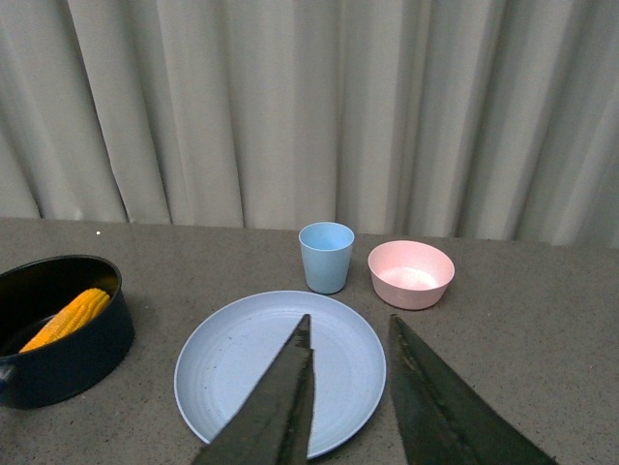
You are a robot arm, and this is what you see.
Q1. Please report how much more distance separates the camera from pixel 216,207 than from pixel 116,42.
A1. 5.9 inches

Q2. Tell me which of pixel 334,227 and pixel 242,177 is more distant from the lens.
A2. Pixel 242,177

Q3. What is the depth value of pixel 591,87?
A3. 22.4 inches

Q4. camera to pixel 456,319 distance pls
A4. 20.2 inches

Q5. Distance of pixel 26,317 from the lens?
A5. 19.3 inches

